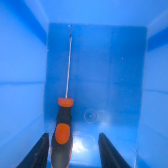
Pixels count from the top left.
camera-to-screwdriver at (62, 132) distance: 10.6 cm.
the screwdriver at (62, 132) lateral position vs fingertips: Left by 1.5 cm.
